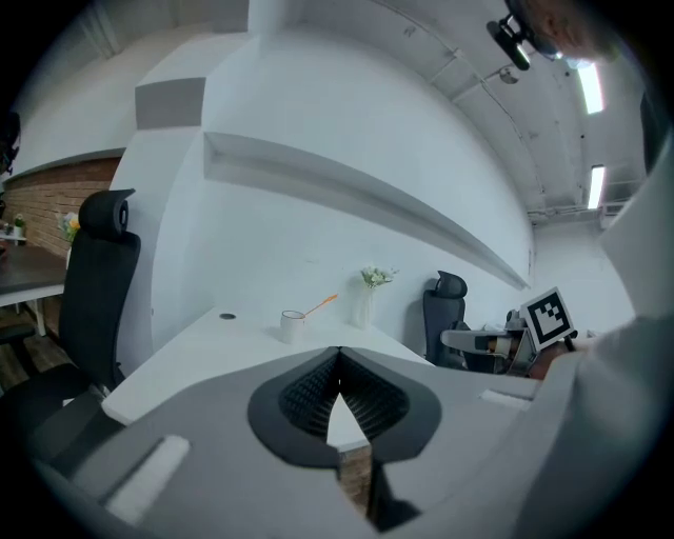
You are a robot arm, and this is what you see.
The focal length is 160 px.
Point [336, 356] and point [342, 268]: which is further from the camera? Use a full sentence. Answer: Measured from the camera, the farther of point [336, 356] and point [342, 268] is point [342, 268].
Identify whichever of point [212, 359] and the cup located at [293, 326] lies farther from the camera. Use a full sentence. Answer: Between point [212, 359] and the cup located at [293, 326], the more distant from the lens is the cup located at [293, 326].
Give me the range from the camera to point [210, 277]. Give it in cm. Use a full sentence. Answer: Point [210, 277] is at a depth of 57.3 centimetres.
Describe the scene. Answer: A fisheye camera looks past a gripper with black ribbed fingers at a white table against a white wall. On the table are a light-coloured mug with an orange stick-like utensil in it and a vase of pale flowers. Black office chairs stand on either side, and a black-and-white square marker is visible on the right.
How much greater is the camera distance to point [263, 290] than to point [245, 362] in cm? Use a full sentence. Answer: Along the viewing axis, point [263, 290] lies beyond point [245, 362] by 34.2 centimetres.
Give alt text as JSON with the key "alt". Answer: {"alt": "Fisheye view over a gripper of a white table with a mug, an orange-handled utensil and a vase of flowers, with black office chairs nearby"}
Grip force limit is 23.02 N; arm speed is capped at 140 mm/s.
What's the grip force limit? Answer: 23.02 N
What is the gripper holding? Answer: Nothing
